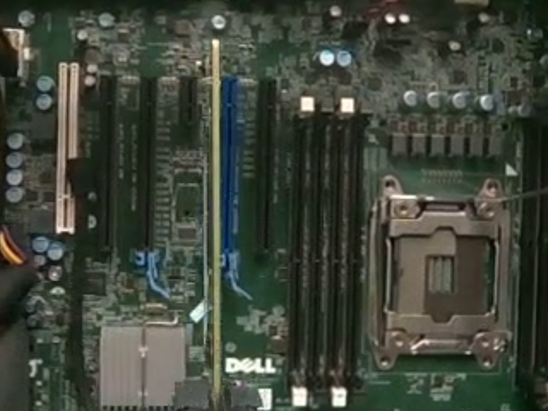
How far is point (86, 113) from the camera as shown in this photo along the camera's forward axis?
1.116 ft

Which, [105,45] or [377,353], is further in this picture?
[377,353]

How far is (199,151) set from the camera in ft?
1.155

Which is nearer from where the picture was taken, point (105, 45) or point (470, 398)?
point (105, 45)

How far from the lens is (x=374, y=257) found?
14.45 inches

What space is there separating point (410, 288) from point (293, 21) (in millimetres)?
154

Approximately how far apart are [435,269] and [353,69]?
0.115m

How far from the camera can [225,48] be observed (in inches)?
13.84

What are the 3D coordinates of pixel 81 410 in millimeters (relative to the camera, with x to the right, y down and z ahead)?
(-101, 108, 347)

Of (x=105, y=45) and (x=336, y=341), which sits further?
(x=336, y=341)

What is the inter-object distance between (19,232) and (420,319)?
21.2 cm

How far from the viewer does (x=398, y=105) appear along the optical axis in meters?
0.369

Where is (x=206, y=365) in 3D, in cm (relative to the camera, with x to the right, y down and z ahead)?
(-3.6, 8.3, 35.3)

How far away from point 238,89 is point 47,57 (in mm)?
101

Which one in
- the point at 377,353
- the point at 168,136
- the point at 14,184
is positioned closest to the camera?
the point at 14,184

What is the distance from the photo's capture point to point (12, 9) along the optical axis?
1.083 feet

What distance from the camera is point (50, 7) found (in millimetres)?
334

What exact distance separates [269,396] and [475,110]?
0.188 metres

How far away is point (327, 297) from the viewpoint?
14.37 inches

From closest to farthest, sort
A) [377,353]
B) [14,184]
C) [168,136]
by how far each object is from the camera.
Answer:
[14,184], [168,136], [377,353]

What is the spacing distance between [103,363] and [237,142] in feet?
0.434

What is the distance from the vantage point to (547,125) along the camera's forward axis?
1.219 feet

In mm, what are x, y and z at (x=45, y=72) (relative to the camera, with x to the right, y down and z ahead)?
(-118, -69, 335)
